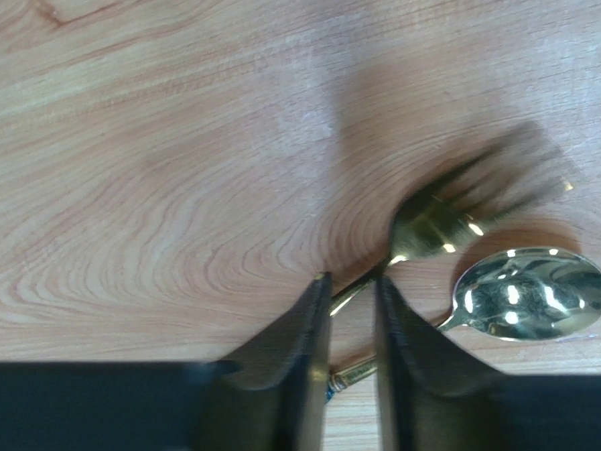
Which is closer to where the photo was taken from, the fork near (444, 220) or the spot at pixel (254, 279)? The fork near (444, 220).
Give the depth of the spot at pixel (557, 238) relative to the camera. 126 mm.
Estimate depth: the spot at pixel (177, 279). 171 mm.
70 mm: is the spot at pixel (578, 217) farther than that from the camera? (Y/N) Y.
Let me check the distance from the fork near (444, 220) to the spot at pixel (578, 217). 40 mm.
